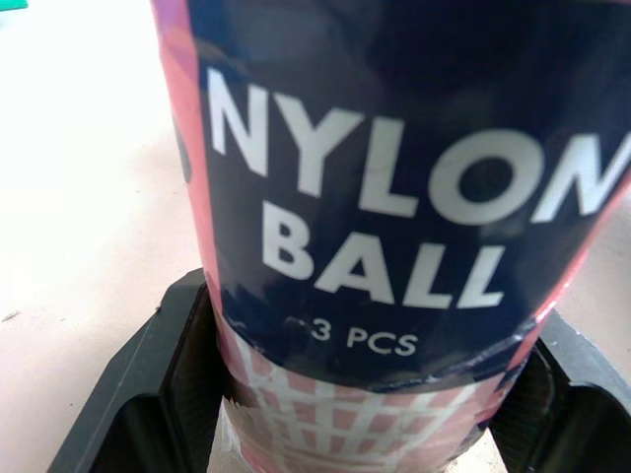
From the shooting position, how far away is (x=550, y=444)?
62 mm

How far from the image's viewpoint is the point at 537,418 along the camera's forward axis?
0.205ft

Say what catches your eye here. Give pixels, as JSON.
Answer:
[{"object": "tube", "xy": [394, 197]}]

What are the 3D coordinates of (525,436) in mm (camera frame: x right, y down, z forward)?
(35, 34, 65)

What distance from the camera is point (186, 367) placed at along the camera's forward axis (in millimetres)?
63

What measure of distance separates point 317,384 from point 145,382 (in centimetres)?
2.6

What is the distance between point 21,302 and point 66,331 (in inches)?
0.79

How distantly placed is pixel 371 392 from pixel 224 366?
0.096 ft

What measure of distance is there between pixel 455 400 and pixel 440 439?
10 millimetres

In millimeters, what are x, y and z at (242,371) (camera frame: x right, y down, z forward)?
(-13, 23, 64)

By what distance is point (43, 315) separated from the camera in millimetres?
113

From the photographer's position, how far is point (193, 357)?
6.5 cm

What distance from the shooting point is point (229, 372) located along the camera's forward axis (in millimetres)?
69

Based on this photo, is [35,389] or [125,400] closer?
[125,400]

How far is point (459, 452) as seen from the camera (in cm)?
7.1

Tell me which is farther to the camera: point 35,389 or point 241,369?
point 35,389

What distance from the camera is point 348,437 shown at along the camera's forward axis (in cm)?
6.2
